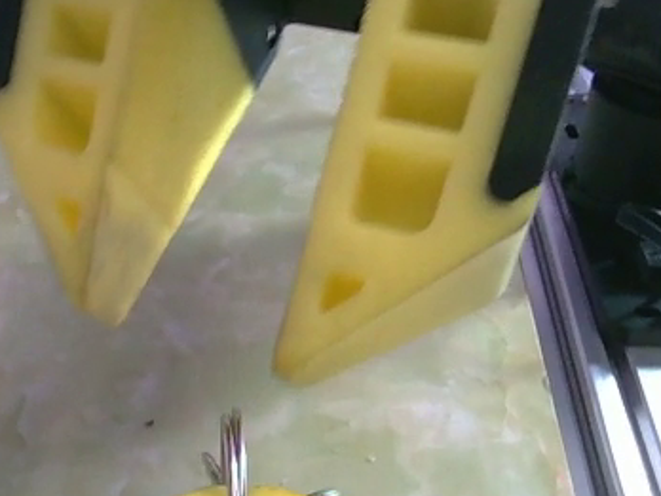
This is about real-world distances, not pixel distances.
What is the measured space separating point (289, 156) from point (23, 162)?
34.7cm

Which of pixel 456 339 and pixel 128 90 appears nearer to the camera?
pixel 128 90

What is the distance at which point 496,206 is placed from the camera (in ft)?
0.298

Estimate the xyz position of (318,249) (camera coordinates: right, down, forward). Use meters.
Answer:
(-0.002, 0.000, 0.095)

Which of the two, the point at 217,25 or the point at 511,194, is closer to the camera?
the point at 511,194

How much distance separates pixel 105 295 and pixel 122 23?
4.0 cm

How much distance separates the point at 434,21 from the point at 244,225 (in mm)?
304

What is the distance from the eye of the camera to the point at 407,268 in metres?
0.093

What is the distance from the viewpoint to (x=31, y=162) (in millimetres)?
104

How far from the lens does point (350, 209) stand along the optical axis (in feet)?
0.310

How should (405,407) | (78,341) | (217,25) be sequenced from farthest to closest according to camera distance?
(78,341), (405,407), (217,25)

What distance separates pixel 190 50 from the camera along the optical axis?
0.120 meters

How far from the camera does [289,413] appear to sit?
0.302 metres

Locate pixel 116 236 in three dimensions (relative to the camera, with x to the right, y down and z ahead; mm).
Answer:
(-32, -2, 108)

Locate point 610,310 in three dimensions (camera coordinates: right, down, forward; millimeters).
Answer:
(118, 27, 335)

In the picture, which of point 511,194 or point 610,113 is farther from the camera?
point 610,113

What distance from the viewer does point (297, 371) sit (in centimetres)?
9.7

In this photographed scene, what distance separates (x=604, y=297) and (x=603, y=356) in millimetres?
28

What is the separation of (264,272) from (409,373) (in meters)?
0.091

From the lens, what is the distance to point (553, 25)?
0.292ft

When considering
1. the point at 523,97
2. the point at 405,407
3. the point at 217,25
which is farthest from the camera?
the point at 405,407

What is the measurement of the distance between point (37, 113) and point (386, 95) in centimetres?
5.1

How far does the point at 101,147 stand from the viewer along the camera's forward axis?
102mm
